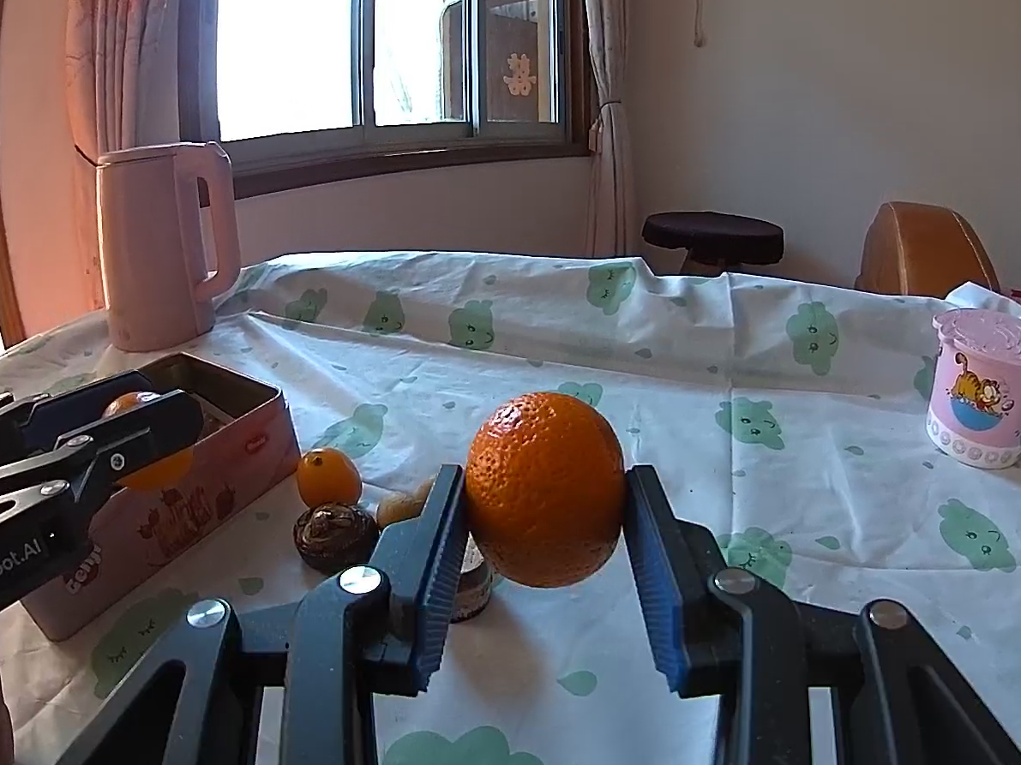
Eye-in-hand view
Operator: Moving the dark round fruit located at [333, 536] horizontally to reach the small orange fruit located at [543, 474]: right or left?
Robot: right
Operator: Moving the box located at [247, 443] toward the small orange fruit located at [543, 474]: is that a move to the left or to the right in this view?
Robot: right
Operator: Seen from the camera, does the small orange fruit located at [543, 474] have to move closer or farther to get over to the dark round fruit located at [333, 536]?
Robot: farther
Operator: The small orange fruit located at [543, 474] is the goal; which way does the box located at [247, 443] move relative to the camera: farther or closer?
Robot: closer
Operator: Is the small orange fruit located at [543, 474] less than 2 centimetres in width? Reply YES or NO.
Robot: NO.
